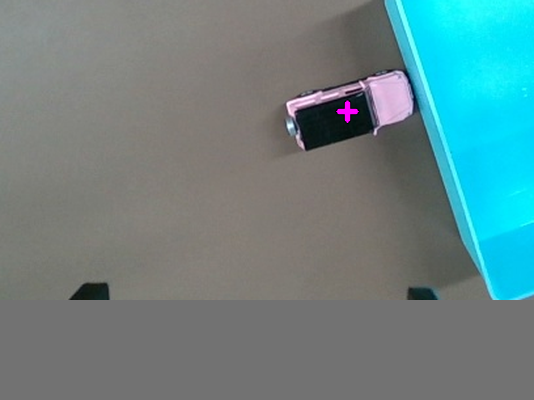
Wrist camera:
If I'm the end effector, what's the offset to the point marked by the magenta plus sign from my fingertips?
The hand-frame displacement from the fingertips to the point marked by the magenta plus sign is 6.4 cm right, 2.1 cm up and 34.1 cm forward.
